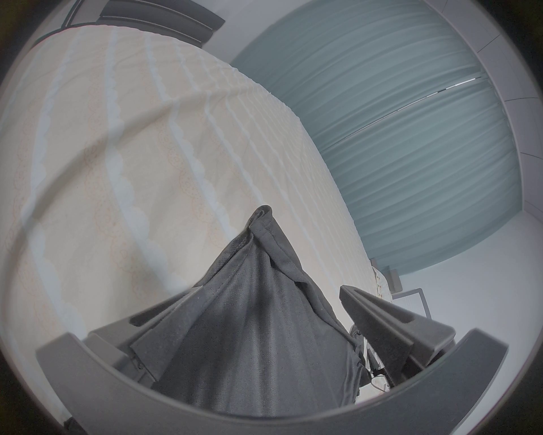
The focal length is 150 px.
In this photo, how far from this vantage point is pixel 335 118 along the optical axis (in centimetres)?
115.5

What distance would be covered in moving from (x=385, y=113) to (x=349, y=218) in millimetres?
1052

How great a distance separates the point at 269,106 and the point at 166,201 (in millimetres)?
580

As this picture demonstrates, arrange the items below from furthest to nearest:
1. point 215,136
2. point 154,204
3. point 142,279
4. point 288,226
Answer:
point 288,226 → point 215,136 → point 154,204 → point 142,279

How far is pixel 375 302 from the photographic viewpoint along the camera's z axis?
6.3 centimetres

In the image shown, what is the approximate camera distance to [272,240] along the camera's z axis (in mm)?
186

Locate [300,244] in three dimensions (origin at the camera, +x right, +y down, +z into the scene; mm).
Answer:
(53, 50, 261)

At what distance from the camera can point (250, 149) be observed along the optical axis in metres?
0.252

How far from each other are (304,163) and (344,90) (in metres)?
1.230

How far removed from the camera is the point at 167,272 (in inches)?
3.63

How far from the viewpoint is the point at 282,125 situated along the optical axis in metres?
0.508

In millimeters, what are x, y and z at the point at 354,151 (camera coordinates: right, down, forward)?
(784, -623, 1197)

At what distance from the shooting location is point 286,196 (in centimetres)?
28.9

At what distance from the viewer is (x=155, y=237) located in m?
0.094

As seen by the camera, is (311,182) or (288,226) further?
(311,182)

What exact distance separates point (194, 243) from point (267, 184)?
0.164 meters

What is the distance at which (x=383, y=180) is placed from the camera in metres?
1.176

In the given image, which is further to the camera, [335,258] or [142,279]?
[335,258]

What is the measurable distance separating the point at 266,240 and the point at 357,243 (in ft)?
2.869

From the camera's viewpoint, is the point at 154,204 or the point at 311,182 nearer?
the point at 154,204

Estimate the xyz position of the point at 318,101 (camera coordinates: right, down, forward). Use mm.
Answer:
(452, -1112, 1154)

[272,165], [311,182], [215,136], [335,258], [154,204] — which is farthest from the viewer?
[311,182]

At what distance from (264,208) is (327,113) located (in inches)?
57.73
